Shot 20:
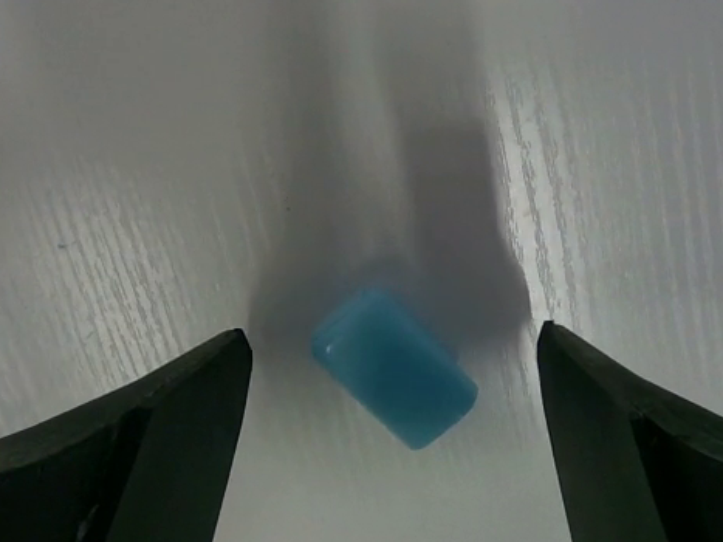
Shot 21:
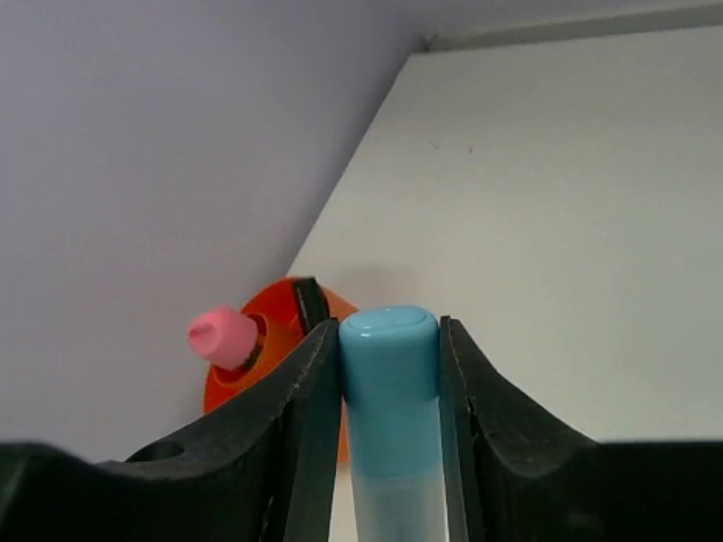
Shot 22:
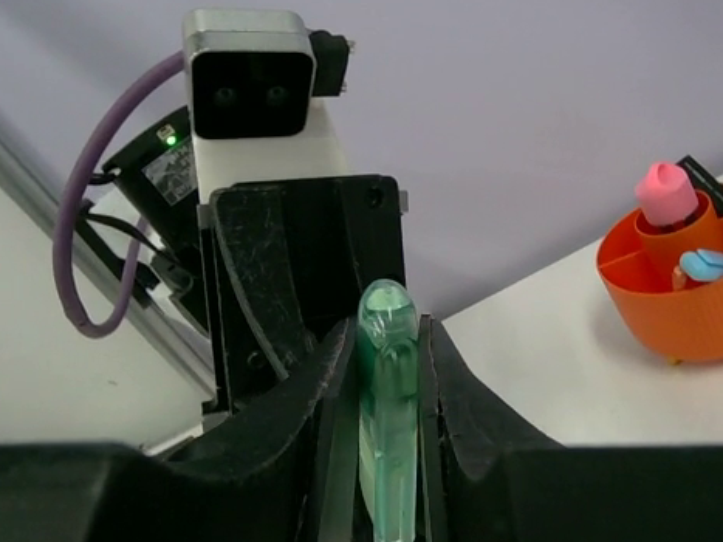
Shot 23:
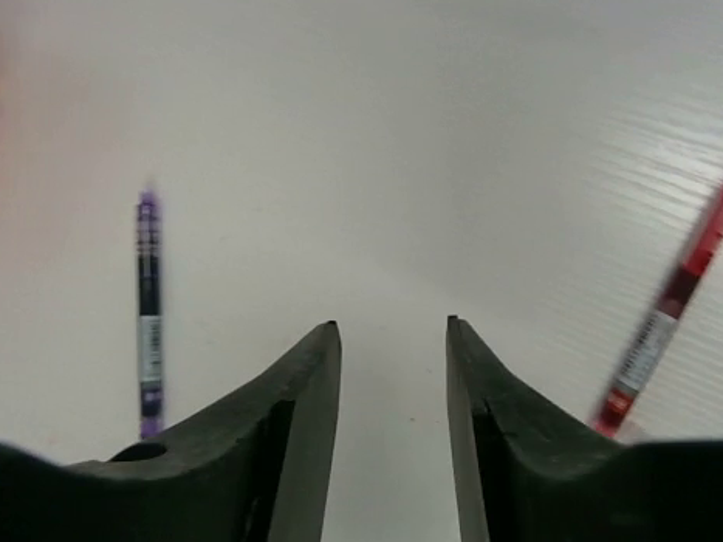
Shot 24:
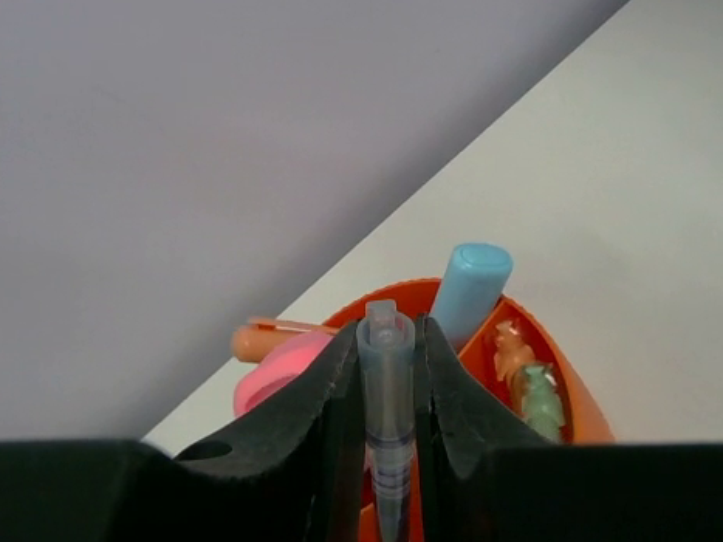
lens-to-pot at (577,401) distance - 7.8 inches
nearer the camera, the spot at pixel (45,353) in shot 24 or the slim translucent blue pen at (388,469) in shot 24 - the slim translucent blue pen at (388,469) in shot 24
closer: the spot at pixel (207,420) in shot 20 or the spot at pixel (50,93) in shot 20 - the spot at pixel (207,420) in shot 20
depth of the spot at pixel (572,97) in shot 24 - 16.1 inches
